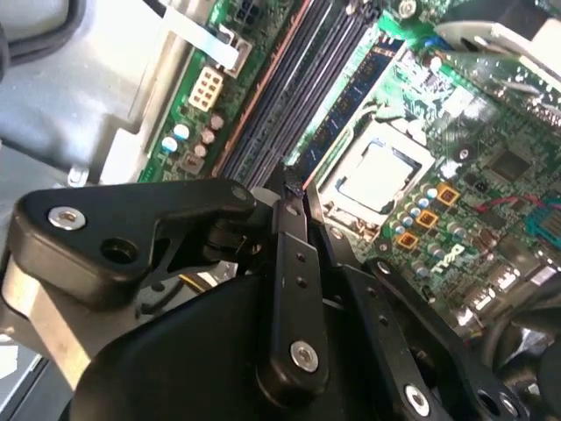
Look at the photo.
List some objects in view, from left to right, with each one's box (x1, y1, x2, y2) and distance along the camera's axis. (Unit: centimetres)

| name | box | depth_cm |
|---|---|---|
| black cable | [0, 0, 87, 81] | 17.1 |
| green motherboard | [139, 0, 561, 327] | 19.8 |
| red wire | [474, 195, 561, 212] | 21.6 |

